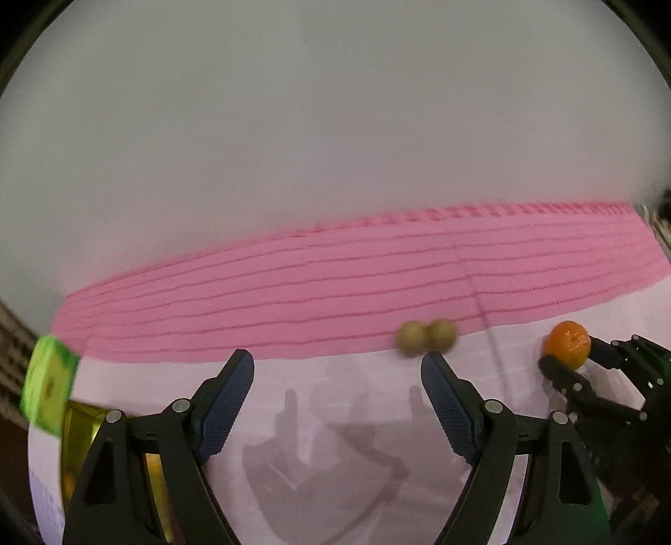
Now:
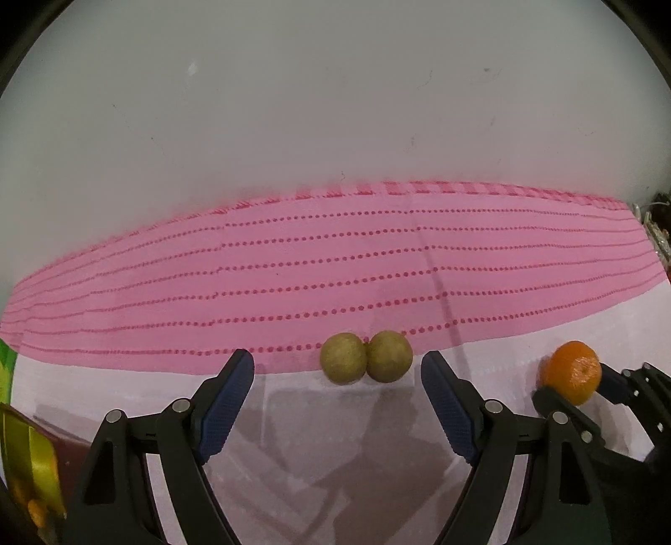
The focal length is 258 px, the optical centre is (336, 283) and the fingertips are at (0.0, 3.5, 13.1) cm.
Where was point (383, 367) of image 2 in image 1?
[439, 342]
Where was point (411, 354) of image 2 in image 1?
[456, 334]
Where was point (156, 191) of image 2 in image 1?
[238, 217]
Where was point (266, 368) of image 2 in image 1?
[354, 351]
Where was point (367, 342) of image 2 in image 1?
[426, 326]
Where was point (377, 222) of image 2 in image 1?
[422, 242]
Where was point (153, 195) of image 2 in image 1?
[235, 221]
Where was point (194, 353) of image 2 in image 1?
[293, 344]
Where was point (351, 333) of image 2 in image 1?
[415, 320]
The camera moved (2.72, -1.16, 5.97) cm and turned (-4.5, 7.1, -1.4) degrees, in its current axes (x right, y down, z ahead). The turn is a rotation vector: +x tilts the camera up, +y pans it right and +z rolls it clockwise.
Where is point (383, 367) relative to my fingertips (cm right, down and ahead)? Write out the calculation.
Match in image 1: (439, 342)
Lens distortion: small
With the camera's turn undone = (439, 342) rotated by (4.5, -7.1, 1.4) degrees = (401, 321)
Shift in y = 321 - 367 = -46 px
Pixels from centre = 321 - 283 = 38 px
Depth = (focal length * move down - pixels from centre * move ahead) / shift = (258 * (-1.16) - 38 * 5.97) / (-46) = (-299.28 - 226.86) / (-46) = -526.14 / (-46) = 11.4 cm
Right of the camera ≈ 2.2 cm
Down from the camera ≈ 3.9 cm
Offset = (right, down, depth) - fingertips = (2.2, 3.9, 11.4) - (0.0, 3.5, 13.1) = (2.2, 0.4, -1.7) cm
Is that point where the fingertips would close? maybe
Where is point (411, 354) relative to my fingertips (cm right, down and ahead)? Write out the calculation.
Match in image 1: (456, 334)
Lens distortion: small
With the camera's turn undone = (456, 334) rotated by (4.5, -7.1, 1.4) degrees = (417, 314)
Shift in y = 314 - 354 = -40 px
Pixels from centre = 314 - 283 = 31 px
Depth = (focal length * move down - pixels from centre * move ahead) / shift = (258 * (-1.16) - 31 * 5.97) / (-40) = (-299.28 - 185.07) / (-40) = -484.35 / (-40) = 12.1 cm
Right of the camera ≈ 3.7 cm
Down from the camera ≈ 3.5 cm
Offset = (right, down, depth) - fingertips = (3.7, 3.5, 12.1) - (0.0, 3.5, 13.1) = (3.7, 0.0, -1.0) cm
Is that point where the fingertips would close? maybe
